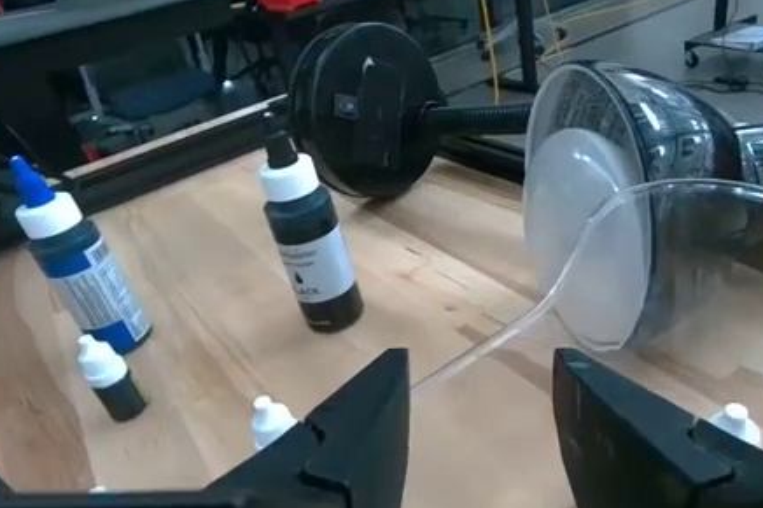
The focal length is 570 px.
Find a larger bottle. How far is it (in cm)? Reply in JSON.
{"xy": [301, 212], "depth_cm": 28.3}
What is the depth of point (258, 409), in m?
0.215
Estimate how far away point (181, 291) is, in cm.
38.9
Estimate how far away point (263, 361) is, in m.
0.311
